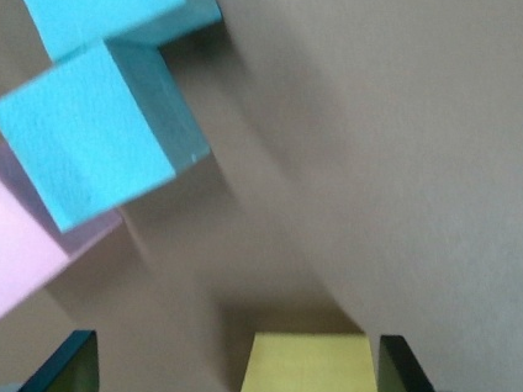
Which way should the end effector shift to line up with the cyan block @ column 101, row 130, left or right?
left
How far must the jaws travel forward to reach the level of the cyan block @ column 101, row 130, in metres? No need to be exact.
0.03
